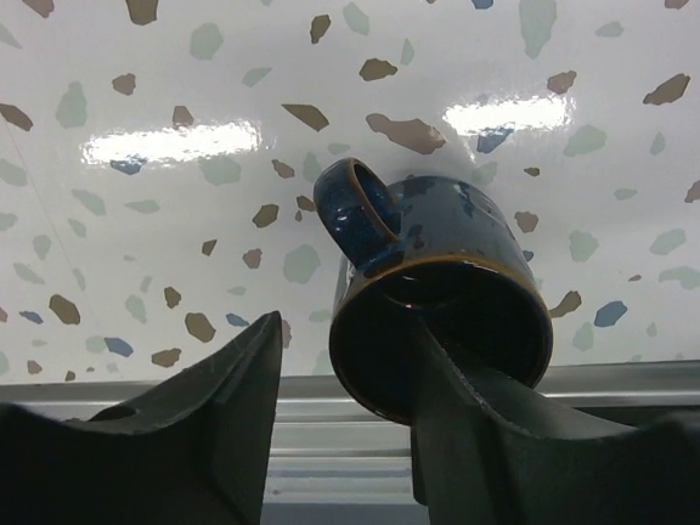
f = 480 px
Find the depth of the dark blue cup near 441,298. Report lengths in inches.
Around 6.8 in.
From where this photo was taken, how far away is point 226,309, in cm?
I'd estimate 23.5 cm.
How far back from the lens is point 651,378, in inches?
Somewhere near 9.3 in.
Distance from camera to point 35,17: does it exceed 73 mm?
Yep
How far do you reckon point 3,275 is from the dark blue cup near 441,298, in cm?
Looks like 21.5 cm.
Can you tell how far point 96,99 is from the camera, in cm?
Approximately 18.8 cm.
